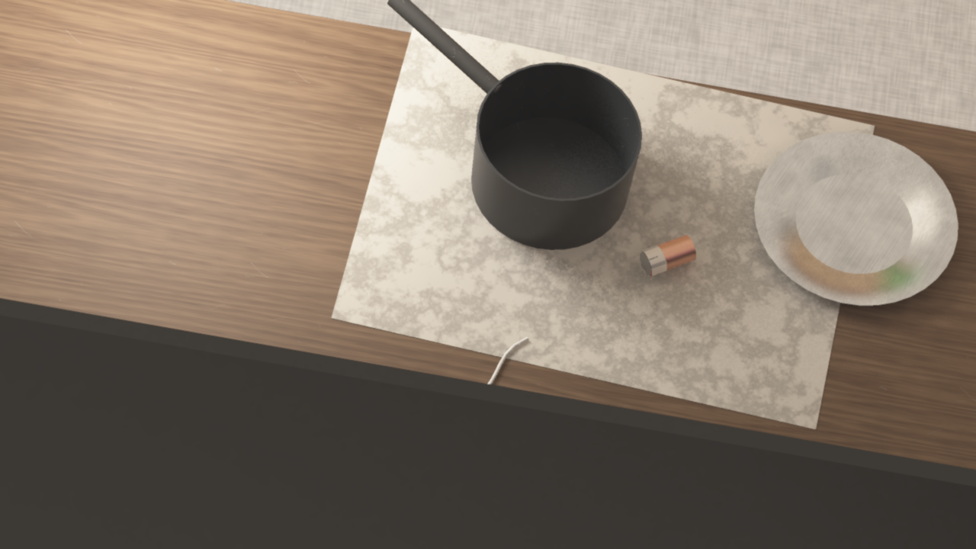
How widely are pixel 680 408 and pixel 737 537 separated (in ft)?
1.47

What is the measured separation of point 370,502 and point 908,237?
34.48 inches

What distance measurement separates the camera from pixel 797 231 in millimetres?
4507

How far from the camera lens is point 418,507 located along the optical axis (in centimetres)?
399.0

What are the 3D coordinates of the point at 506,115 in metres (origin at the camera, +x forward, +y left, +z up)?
(4.528, -0.023, 0.195)

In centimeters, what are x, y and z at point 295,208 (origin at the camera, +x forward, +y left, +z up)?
(446.8, 23.3, 8.0)

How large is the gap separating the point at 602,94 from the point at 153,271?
587 millimetres

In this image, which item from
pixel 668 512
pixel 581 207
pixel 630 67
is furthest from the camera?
pixel 630 67

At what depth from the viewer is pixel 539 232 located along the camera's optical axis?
4.43m

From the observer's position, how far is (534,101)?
4531 millimetres

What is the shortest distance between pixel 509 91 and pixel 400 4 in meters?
0.17

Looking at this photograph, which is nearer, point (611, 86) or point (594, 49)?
point (611, 86)

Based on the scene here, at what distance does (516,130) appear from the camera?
4550 millimetres

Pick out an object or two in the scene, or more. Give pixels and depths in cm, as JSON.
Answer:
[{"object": "pot", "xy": [545, 146], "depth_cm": 454.1}]

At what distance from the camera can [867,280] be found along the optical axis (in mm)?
4473

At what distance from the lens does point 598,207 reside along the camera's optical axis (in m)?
4.41

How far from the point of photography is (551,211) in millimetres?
4390

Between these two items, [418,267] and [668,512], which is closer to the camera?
[668,512]
